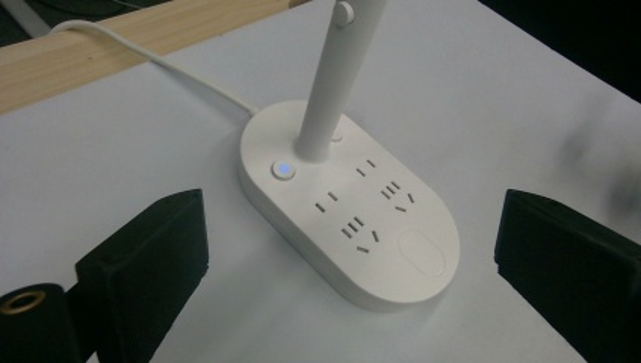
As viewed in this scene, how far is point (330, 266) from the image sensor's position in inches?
8.12

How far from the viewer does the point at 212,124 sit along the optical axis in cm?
26.9

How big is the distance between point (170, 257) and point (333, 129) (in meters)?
0.15

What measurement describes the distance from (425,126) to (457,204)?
0.09m

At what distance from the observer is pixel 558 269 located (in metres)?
0.07

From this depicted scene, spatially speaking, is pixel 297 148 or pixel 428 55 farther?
pixel 428 55

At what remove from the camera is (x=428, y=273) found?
211 millimetres

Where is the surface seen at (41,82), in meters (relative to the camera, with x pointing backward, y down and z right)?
(-0.282, -0.086, -0.241)

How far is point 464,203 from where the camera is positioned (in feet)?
0.94

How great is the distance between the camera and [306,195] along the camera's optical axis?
0.22 metres

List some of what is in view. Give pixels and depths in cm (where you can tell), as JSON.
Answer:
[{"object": "small button", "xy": [283, 168], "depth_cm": 22.4}, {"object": "white cord", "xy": [176, 68]}, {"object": "stem", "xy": [328, 91], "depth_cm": 18.1}]

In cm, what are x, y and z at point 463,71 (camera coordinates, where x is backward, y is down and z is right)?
(-39.2, -13.2, 17.1)

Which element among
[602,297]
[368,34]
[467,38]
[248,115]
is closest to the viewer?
[602,297]

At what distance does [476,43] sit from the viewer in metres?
0.43

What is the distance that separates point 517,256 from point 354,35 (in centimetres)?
11.4

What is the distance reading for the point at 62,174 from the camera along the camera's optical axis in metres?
0.22

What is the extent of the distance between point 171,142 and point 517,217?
239 mm

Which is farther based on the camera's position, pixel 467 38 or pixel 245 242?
pixel 467 38
